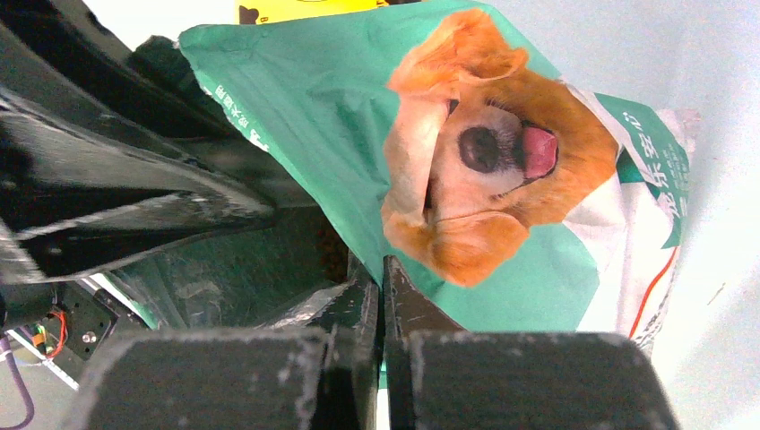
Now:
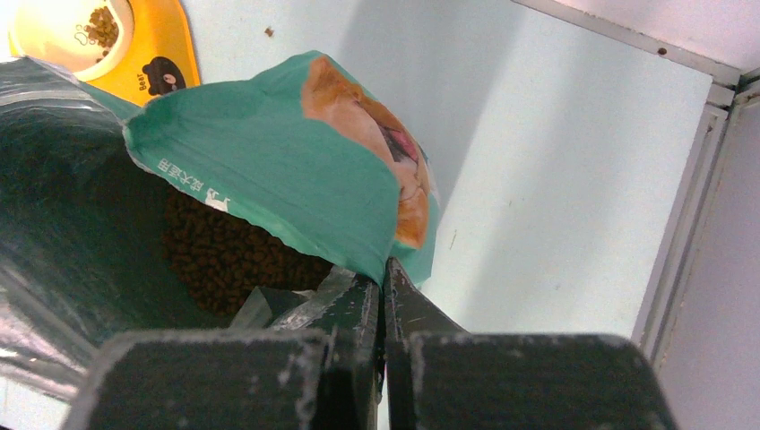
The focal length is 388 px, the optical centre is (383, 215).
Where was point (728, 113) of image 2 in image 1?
out of view
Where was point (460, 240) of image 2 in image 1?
[726, 299]
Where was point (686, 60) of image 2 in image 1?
out of view
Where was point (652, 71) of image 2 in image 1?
out of view
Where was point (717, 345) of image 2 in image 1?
out of view
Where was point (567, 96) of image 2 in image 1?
out of view
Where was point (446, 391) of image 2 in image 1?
on the gripper
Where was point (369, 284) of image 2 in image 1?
on the gripper
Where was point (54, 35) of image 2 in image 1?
out of view
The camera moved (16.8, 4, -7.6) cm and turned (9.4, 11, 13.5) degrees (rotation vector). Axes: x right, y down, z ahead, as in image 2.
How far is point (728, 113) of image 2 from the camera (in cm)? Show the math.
Match in image 1: out of view, so can't triangulate
Depth ≈ 51.6 cm
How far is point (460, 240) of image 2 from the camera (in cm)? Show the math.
Match in image 1: (726, 299)
Lens distortion: small
Without the rotation = (726, 299) rotated by (-9.4, -11, -13.5) degrees = (635, 284)
Disparity in x = 635 − 460 = 175 px
Pixels from centre = 635 − 383 = 252 px
Depth = (focal length × move right − pixels from centre × move ahead) / disparity = (388 × 16.8 − 252 × (-7.6)) / 175 = (6518.4 − (-1915.2)) / 175 = 8433.6 / 175 = 48.2 cm
